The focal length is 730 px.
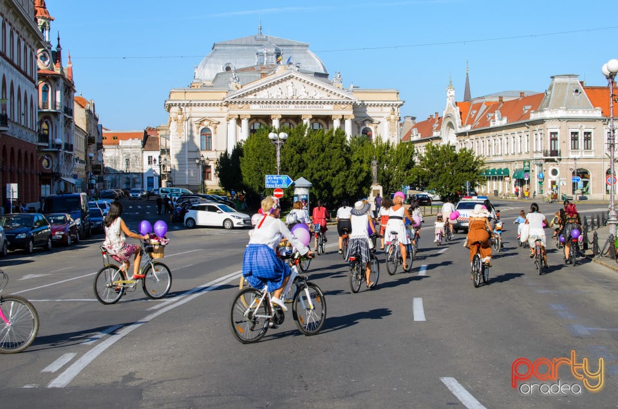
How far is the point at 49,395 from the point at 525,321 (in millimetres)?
6887

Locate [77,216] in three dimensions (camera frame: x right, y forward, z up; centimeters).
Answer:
(-1150, 3628, -59)

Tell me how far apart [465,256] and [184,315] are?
12.7m

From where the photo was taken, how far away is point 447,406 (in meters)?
6.29

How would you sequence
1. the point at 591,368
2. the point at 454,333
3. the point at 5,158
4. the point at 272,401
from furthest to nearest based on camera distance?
the point at 5,158, the point at 454,333, the point at 591,368, the point at 272,401

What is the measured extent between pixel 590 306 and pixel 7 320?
9189 mm

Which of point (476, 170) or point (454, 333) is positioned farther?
point (476, 170)

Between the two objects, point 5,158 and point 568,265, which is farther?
point 5,158

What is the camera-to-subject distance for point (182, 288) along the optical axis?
14852 mm

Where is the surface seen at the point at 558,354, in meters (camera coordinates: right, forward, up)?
(2.87, 8.39, -1.73)

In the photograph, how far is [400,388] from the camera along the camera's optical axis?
272 inches

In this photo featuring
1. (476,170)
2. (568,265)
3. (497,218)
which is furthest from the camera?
(476,170)

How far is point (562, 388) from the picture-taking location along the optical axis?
698cm

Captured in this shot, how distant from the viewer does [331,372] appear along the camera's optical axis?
24.8 feet

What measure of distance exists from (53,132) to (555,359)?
74.0 metres

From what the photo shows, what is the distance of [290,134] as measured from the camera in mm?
53156

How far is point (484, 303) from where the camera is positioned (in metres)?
12.6

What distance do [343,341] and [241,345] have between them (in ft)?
4.21

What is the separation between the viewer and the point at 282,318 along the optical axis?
9273 mm

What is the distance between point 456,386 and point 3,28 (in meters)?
42.1

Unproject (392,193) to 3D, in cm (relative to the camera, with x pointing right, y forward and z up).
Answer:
(699, 6119, 94)

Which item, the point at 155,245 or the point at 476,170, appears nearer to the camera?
the point at 155,245

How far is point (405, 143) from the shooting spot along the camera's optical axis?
2525 inches
